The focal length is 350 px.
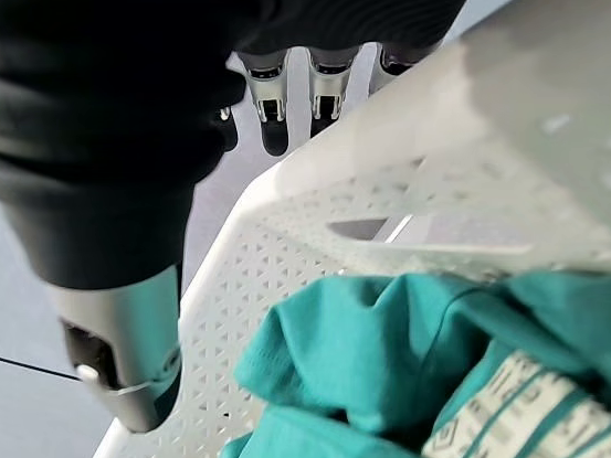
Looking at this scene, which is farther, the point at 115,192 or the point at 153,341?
the point at 153,341

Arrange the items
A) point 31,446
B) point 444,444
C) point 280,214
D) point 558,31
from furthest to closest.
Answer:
point 31,446 > point 280,214 > point 444,444 > point 558,31

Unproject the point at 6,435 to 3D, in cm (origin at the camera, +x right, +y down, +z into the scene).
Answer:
(-41.8, 28.9, 46.0)

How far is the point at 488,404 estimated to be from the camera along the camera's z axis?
0.11 m

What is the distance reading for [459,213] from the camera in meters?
0.09

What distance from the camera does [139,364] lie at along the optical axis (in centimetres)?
7.7

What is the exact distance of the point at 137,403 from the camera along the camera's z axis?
3.33 inches

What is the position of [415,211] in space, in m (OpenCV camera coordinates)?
(0.031, -0.005, 0.100)

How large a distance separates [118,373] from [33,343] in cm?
42.8

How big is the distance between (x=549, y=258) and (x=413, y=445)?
0.223 feet

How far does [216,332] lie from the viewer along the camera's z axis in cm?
17.7

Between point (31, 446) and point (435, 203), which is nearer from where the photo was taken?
point (435, 203)

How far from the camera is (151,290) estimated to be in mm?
66

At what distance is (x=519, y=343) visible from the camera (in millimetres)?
122

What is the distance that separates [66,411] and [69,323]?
1.678ft

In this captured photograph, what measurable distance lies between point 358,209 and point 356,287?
0.03m

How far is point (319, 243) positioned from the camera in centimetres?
18.5
